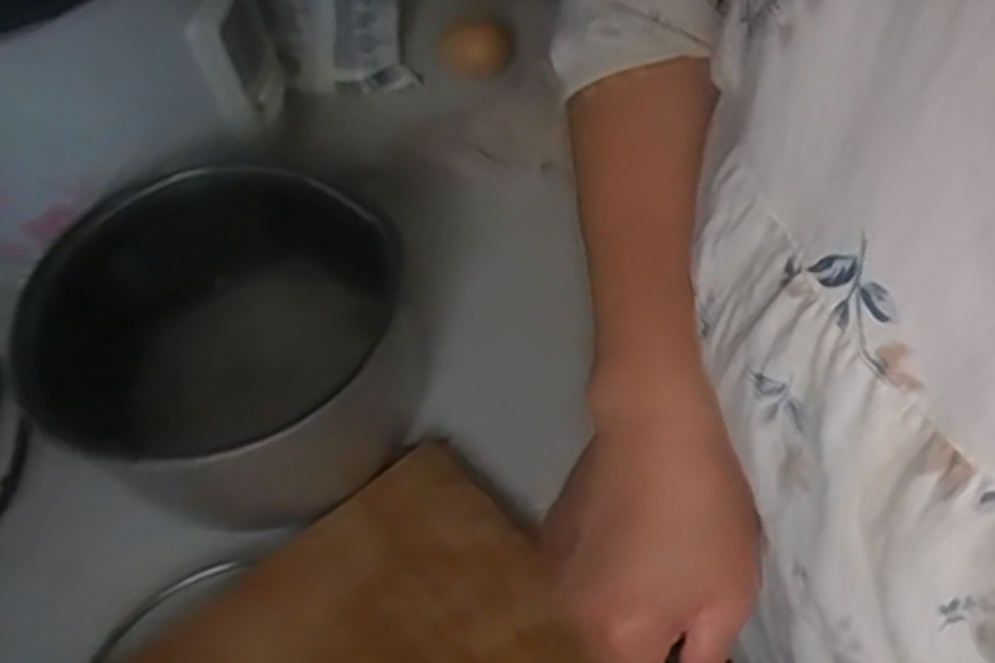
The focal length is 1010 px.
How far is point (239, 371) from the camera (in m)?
0.467
